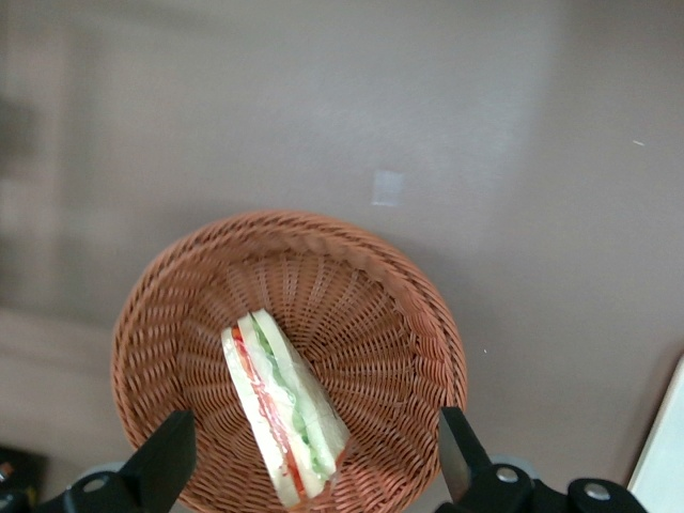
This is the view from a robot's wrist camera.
Operator: Give me the depth of the sandwich. I need it in millimeters. Digits only.
Robot: 308
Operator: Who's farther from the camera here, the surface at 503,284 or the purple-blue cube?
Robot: Not found
Operator: Give a pixel on the basket, and its distance along the optical axis in millimeters.
Robot: 375,320, 373mm
Operator: The surface at 277,446 from the surface at 399,484, distance (millimeters)? Digits only.
Robot: 131
